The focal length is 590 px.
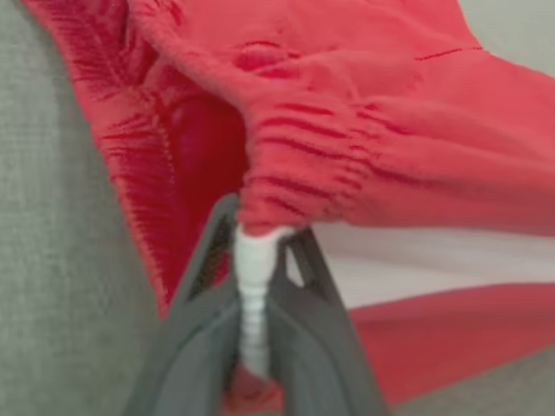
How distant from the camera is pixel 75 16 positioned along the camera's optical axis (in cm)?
18.8

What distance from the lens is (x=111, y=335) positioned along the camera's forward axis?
0.136 m

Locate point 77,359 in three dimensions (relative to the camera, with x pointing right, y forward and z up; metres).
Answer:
(-0.044, 0.129, -0.034)

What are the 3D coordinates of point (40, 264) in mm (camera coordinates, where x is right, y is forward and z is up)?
(-56, 137, -13)

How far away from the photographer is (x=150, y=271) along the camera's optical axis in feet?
0.479

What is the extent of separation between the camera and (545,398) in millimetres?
201

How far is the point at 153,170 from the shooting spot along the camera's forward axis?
0.156m

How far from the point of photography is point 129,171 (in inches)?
6.15

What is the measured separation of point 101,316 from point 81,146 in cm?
5.4

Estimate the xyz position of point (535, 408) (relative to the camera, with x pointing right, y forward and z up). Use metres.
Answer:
(0.084, 0.197, -0.066)

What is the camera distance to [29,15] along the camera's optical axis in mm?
189

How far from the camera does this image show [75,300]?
0.445 feet

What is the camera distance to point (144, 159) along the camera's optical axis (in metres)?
0.158
